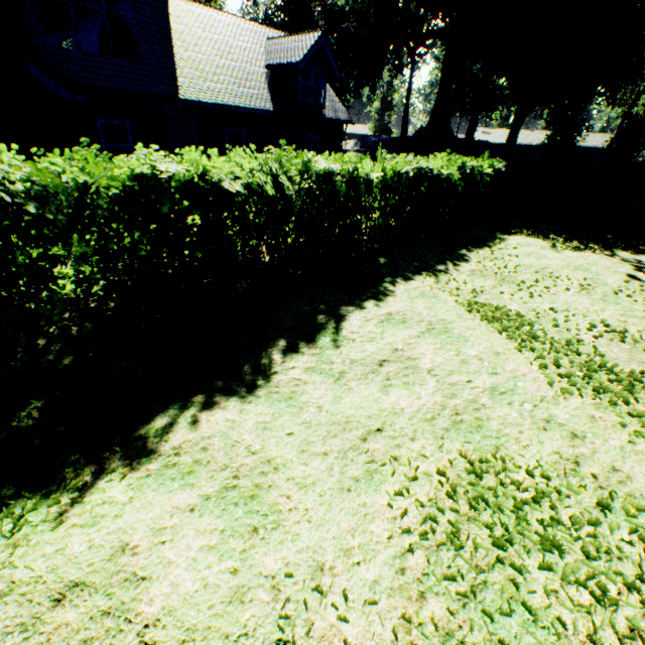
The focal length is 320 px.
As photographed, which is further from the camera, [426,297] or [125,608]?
[426,297]

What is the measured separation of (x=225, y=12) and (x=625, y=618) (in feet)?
80.9

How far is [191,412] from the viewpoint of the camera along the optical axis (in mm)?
3811

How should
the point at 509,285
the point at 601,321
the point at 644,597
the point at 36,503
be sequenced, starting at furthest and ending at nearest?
the point at 509,285, the point at 601,321, the point at 36,503, the point at 644,597

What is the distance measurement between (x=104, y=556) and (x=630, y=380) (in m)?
6.48

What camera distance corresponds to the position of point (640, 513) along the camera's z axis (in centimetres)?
308

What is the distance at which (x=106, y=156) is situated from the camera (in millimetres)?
4254

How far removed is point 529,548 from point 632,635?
687 millimetres

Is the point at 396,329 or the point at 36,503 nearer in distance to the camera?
the point at 36,503

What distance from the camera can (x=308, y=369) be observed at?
4758 millimetres

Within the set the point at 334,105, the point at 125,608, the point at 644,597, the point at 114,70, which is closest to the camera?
the point at 125,608

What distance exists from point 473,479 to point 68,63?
1523 cm

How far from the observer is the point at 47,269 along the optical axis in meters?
3.94

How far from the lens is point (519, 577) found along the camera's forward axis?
8.41ft

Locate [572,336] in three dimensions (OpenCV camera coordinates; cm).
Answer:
(450, 24, 580)

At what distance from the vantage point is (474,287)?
7742 millimetres

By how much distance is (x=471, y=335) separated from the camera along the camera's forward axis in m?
5.48

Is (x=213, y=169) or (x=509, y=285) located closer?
(x=213, y=169)

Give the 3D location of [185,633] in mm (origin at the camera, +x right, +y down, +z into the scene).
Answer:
(-904, 2058, 2135)

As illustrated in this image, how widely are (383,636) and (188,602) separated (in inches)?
54.3

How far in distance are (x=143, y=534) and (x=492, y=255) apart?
1028 centimetres

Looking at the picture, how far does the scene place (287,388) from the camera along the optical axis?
4406mm

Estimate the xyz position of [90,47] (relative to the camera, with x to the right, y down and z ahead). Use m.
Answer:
(-11.80, -13.94, 16.38)
